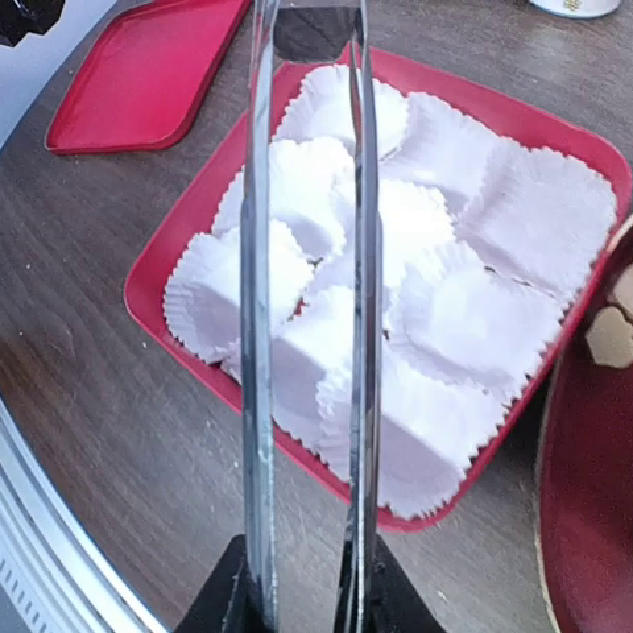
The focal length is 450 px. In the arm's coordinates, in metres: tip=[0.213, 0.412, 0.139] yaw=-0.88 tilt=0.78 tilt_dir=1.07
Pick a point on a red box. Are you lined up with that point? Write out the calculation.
Red box: at (507, 115)
Going straight down, the gripper lands at: (386, 501)
Error right in the picture ≈ 0.077 m
Error up in the picture ≈ 0.166 m
Picture right, in the arm's axes = (cos(yaw), sin(yaw)) = (cos(-0.88), sin(-0.88)) = (0.637, -0.771)
Picture up, in the arm's axes = (-sin(yaw), cos(yaw)) = (0.771, 0.637)
Move = error right × picture right + error up × picture up = 0.077 × (0.637, -0.771) + 0.166 × (0.771, 0.637) = (0.177, 0.046) m
New position = tip + move = (0.213, 0.412) + (0.177, 0.046) = (0.390, 0.458) m
Distance to move = √(0.177² + 0.046²) = 0.183 m
Lined up (within 0.02 m)? 0.183 ≥ 0.02, so no
